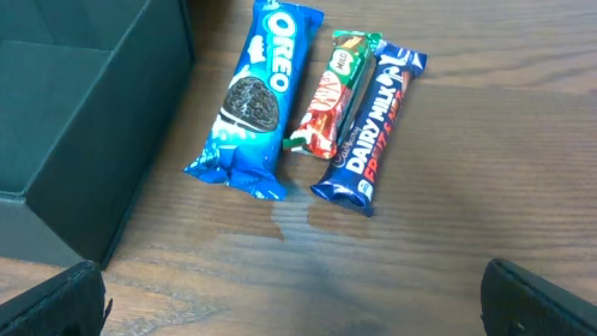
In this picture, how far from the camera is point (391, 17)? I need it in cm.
35.8 centimeters
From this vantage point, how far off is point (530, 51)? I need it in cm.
33.6 centimeters
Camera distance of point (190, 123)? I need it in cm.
27.7 centimeters
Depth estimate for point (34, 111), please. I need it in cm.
27.3 centimeters
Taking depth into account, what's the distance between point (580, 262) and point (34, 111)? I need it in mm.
369 millimeters
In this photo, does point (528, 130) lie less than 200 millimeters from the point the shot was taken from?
no
